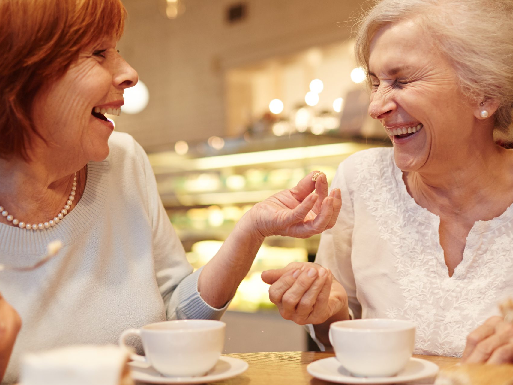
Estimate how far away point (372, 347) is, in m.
0.970
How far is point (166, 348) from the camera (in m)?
0.968
